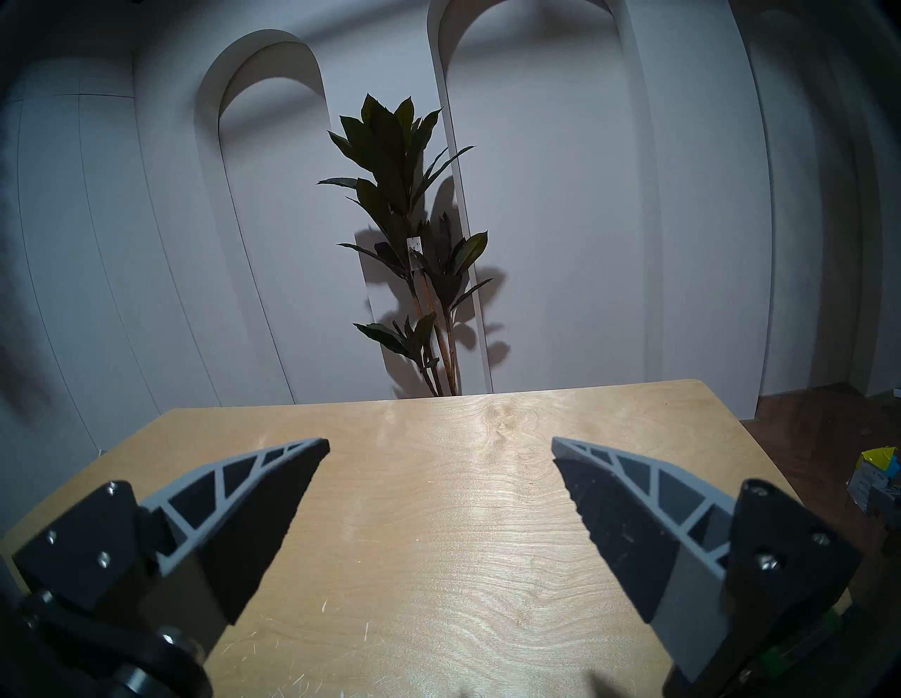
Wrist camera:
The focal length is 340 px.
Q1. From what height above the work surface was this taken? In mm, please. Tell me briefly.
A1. It's 296 mm up.

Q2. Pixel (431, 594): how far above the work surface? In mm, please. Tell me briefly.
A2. It's 0 mm up.

